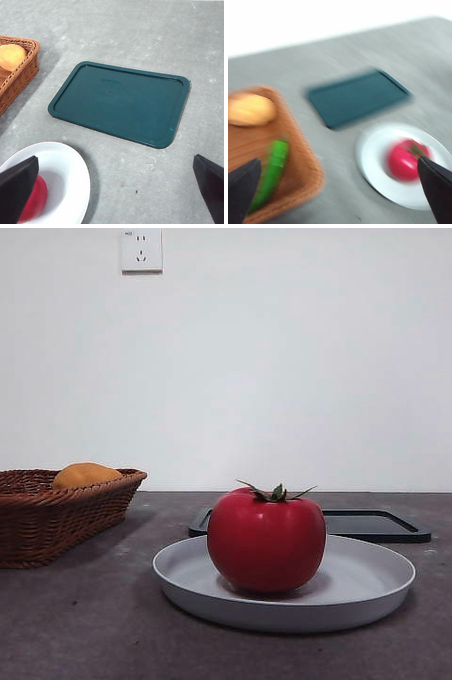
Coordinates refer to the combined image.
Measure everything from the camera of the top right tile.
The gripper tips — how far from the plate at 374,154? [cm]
32.9

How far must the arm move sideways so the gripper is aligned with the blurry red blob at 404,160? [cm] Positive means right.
10.9

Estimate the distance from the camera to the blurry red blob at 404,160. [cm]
36.2

